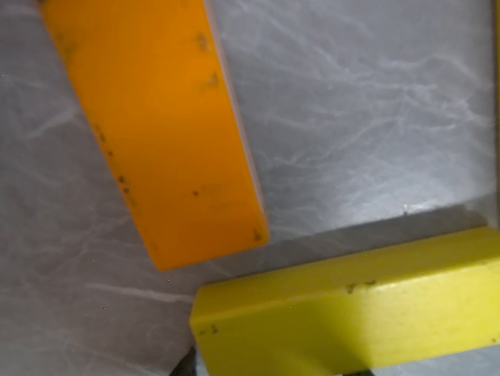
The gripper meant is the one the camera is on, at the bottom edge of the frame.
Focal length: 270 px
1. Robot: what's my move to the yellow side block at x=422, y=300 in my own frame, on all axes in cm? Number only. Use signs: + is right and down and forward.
(4.0, -3.6, -0.7)
